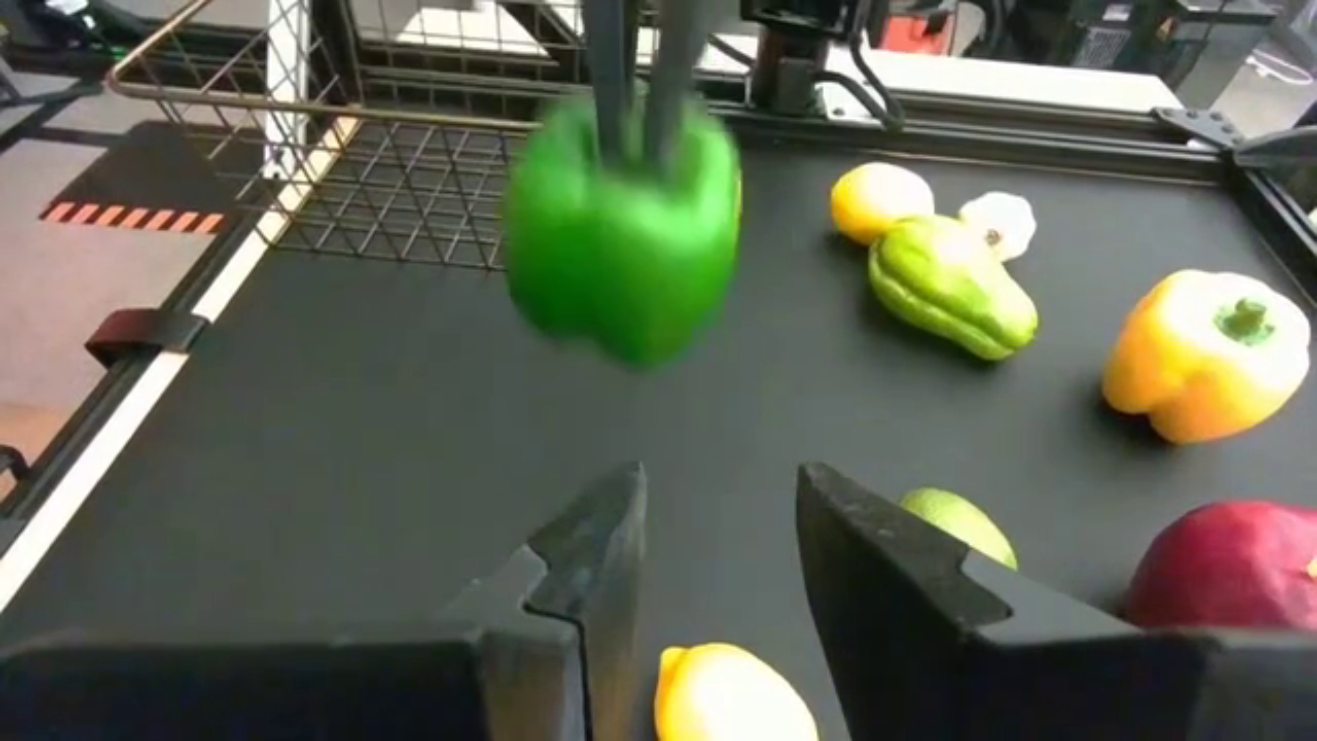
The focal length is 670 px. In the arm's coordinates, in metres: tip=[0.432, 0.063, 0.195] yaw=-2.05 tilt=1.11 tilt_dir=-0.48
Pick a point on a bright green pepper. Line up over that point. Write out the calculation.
Bright green pepper: at (620, 229)
Where the gripper would land: below the image
Gap right in the image ≈ -0.022 m
Gap up in the image ≈ 0.092 m
Image right, in the arm's axes = (cos(yaw), sin(yaw)) = (cos(-2.05), sin(-2.05)) = (-0.461, -0.887)
Image up, in the arm's axes = (-sin(yaw), cos(yaw)) = (0.887, -0.461)
Move = gap right × image right + gap up × image up = -0.022 × (-0.461, -0.887) + 0.092 × (0.887, -0.461) = (0.092, -0.023) m
Target = tip + move = (0.432, 0.063) + (0.092, -0.023) = (0.524, 0.040) m
Length of the move = √(0.092² + (-0.023)²) = 0.095 m
Lined up before the move (within 0.02 m)? 0.095 ≥ 0.02, so no
